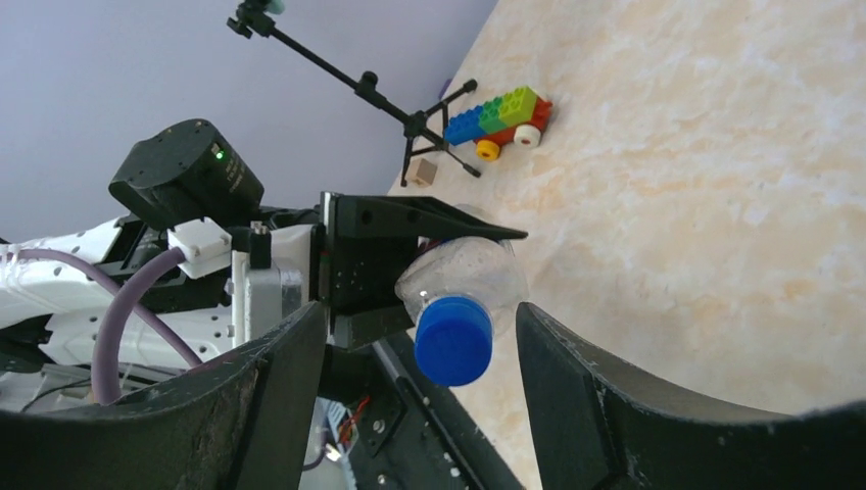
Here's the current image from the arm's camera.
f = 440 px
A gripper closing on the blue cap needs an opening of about 0.028 meters.
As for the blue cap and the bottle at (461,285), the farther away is the bottle.
